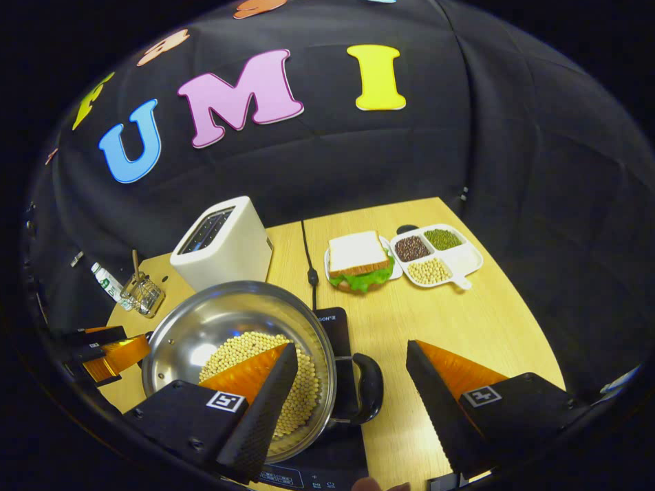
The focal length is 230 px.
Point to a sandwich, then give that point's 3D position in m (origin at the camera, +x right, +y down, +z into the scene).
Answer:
(358,262), at (0.051, 0.031, 0.357)

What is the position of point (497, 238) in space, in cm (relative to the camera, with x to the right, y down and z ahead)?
(65.6, -3.4, 67.9)

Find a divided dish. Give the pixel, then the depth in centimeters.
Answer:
(435, 256), 35.8 centimeters

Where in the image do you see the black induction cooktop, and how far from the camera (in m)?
[338, 320], 0.280 m

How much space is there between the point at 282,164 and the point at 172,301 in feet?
1.808

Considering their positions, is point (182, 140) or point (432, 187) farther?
point (432, 187)

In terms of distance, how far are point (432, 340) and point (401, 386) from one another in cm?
8.5

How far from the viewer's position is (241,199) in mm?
451

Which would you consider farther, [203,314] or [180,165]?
[180,165]

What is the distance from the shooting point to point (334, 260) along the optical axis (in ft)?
1.256

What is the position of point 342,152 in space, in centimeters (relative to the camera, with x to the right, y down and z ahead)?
(4.0, -32.5, 62.6)

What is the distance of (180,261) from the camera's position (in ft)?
1.008

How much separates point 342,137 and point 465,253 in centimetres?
50.2

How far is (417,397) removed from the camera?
19.3 cm

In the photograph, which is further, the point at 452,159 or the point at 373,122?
the point at 452,159

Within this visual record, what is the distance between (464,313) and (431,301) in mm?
59

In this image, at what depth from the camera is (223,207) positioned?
0.436 m

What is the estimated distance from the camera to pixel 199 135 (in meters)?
0.527

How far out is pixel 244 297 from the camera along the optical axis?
27.0cm

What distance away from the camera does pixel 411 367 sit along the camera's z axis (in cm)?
11.8
